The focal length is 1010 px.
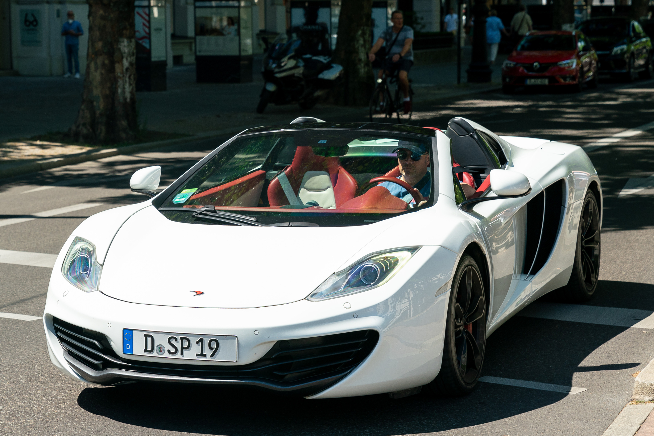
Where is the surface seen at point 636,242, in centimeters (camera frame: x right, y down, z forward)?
(261, 20, 853)

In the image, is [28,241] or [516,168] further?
[28,241]

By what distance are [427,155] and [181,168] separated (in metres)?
8.55

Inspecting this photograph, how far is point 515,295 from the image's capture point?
5414 millimetres

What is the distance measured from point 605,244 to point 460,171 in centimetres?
310

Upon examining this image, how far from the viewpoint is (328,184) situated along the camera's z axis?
5311 millimetres

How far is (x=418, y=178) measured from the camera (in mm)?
5101

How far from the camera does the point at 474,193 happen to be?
5.46 meters

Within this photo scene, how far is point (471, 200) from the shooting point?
4959 mm

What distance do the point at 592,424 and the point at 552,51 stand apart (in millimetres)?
22392

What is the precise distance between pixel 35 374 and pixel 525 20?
107ft

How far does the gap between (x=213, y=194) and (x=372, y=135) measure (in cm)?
90

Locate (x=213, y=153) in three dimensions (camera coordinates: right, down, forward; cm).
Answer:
(-63, -36, 561)

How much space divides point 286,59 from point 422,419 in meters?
16.3

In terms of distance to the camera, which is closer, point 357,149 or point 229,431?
point 229,431

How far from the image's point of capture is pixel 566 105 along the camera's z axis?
21.9m

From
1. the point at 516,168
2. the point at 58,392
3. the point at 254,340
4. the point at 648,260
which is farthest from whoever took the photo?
the point at 648,260

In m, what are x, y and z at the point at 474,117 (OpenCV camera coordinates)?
(2.88, -1.96, 19.73)

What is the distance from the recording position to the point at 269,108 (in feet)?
69.9

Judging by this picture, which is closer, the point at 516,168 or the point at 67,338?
the point at 67,338

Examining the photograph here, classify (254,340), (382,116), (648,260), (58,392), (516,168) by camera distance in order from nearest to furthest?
(254,340) < (58,392) < (516,168) < (648,260) < (382,116)

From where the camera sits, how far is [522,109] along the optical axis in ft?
70.3

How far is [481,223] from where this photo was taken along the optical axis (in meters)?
4.91
